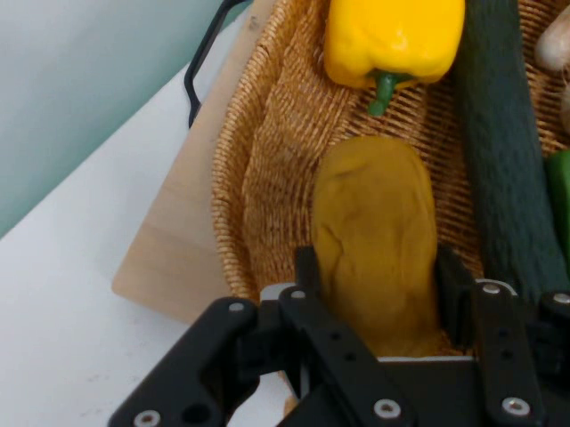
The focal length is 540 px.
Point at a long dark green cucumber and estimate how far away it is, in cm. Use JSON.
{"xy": [503, 143], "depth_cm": 26.7}
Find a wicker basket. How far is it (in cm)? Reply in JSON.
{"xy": [259, 170], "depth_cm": 29.1}
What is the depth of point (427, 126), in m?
0.33
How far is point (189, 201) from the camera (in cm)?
33.8
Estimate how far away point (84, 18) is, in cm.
40.3
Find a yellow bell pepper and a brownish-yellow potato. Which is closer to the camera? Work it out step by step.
Yellow bell pepper: at (392, 36), depth ~ 27.3 cm
Brownish-yellow potato: at (374, 233), depth ~ 17.4 cm
Compare the depths: 17.4 < 27.3
Closer to the camera: brownish-yellow potato
